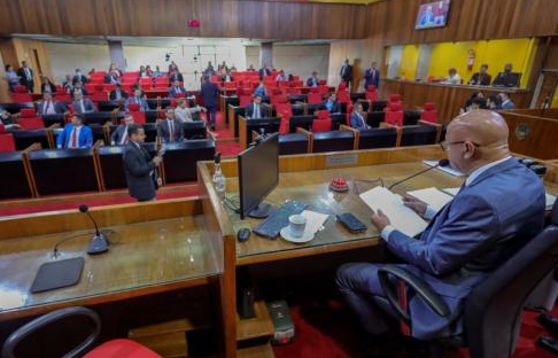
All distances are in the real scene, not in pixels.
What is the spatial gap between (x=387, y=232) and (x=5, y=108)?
9.05 meters

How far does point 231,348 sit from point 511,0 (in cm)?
950

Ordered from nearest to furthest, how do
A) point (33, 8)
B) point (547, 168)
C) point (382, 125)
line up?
point (547, 168)
point (382, 125)
point (33, 8)

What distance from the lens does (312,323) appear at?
7.24 feet

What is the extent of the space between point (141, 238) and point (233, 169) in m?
0.87

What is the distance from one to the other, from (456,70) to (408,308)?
34.5 ft

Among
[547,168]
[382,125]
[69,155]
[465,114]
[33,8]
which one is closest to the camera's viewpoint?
[465,114]

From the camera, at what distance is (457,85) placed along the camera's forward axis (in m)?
8.86

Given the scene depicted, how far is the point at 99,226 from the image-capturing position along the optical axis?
1.84 meters

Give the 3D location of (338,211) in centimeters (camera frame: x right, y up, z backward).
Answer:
(35, -20, -196)

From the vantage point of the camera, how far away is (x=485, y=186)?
134 centimetres

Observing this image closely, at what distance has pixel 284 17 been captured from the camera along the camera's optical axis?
11440mm

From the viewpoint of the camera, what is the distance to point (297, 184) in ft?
7.81

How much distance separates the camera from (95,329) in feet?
4.19

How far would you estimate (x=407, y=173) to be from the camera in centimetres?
264

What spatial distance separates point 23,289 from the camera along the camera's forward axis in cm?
135

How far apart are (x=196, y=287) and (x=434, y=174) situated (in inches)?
77.9

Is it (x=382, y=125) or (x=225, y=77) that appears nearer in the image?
(x=382, y=125)

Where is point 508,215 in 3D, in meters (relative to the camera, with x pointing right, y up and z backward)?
(0.87, -0.14, -1.30)

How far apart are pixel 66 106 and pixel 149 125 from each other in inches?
115

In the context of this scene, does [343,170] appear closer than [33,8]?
Yes

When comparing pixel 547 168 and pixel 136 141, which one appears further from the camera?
pixel 136 141

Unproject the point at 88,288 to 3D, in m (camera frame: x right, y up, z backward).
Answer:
(-0.86, -0.50, -1.37)
